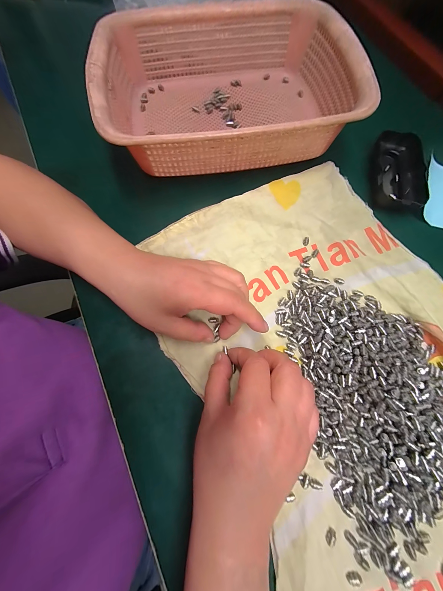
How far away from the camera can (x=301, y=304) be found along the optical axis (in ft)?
0.75

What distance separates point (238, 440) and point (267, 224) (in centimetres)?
21.1

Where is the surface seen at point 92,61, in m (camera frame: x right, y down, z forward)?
(-0.136, -0.250, 0.213)

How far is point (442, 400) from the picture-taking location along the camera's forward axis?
207 mm

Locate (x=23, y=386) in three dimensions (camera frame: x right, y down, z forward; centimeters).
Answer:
(-15.3, 6.8, 17.8)

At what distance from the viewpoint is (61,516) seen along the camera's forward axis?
6.50 inches

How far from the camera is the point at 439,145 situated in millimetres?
309

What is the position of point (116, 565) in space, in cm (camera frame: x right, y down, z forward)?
(-7.8, 20.1, 18.3)

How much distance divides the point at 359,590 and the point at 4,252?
42.3 centimetres

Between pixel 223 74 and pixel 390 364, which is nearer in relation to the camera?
pixel 390 364

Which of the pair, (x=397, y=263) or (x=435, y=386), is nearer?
(x=435, y=386)

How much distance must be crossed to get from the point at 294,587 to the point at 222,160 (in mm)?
378

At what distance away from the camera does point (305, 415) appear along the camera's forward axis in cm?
16.8

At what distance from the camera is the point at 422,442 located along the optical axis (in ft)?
0.62

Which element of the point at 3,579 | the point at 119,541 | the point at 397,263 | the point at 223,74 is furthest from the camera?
the point at 223,74

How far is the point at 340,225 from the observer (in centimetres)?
25.6

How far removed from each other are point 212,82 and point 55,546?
51.6cm

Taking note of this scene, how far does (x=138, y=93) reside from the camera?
0.950ft

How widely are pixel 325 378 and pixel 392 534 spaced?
0.12 meters

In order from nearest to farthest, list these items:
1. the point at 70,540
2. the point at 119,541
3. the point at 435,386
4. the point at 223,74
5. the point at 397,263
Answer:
the point at 70,540
the point at 119,541
the point at 435,386
the point at 397,263
the point at 223,74

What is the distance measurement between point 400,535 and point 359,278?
0.712ft

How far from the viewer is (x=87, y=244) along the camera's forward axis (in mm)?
188

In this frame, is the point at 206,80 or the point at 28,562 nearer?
the point at 28,562
